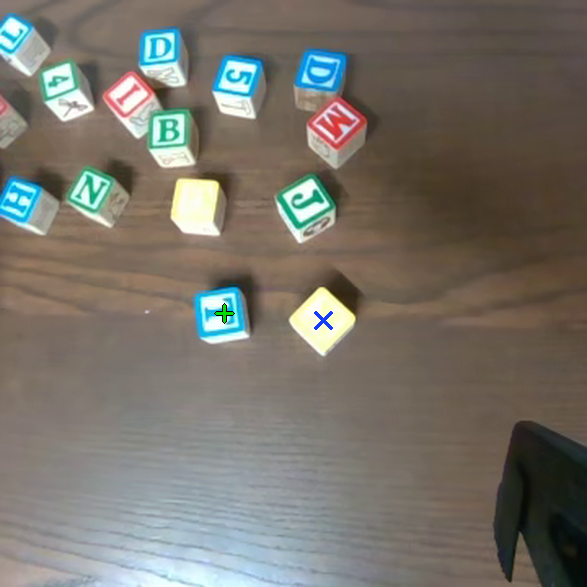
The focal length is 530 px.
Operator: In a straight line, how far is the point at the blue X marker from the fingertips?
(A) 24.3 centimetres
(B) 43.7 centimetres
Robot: (A)
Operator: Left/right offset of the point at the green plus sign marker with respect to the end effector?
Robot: right: 0.1 centimetres
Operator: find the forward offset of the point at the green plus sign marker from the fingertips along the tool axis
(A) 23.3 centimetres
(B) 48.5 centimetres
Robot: (A)
